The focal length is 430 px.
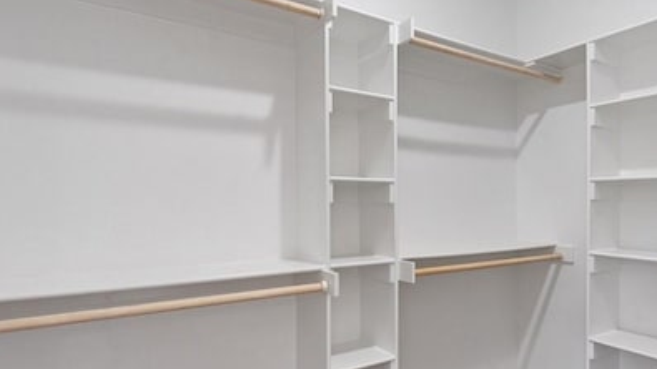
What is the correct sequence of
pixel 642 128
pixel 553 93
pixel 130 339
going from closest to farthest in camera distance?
pixel 130 339 < pixel 642 128 < pixel 553 93

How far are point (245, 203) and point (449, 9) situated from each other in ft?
5.46

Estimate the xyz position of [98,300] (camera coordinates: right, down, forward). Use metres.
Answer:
(-0.77, 0.40, 1.58)

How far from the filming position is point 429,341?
2320 mm

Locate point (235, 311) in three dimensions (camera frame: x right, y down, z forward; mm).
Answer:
(-376, 540, 1850)

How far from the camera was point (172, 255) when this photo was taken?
176 centimetres

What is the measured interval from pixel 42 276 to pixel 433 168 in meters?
1.80

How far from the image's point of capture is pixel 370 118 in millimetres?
2046

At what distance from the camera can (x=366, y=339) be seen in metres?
2.05

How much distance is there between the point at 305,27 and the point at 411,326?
159cm

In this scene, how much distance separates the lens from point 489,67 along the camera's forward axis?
2293mm

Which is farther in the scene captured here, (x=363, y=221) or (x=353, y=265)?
(x=363, y=221)

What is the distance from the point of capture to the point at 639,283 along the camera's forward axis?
2013 mm

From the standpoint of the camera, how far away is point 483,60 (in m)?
2.19

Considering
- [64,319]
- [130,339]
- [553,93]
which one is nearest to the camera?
[64,319]

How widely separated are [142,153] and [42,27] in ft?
1.63

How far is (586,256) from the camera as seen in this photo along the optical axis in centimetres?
215

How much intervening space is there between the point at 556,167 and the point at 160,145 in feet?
6.98

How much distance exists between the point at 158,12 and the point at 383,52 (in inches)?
35.9

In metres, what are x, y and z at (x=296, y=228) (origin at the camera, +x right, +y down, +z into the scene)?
(-0.12, 0.20, 1.93)

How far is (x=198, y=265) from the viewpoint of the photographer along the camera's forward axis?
5.87 ft

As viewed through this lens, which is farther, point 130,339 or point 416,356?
point 416,356
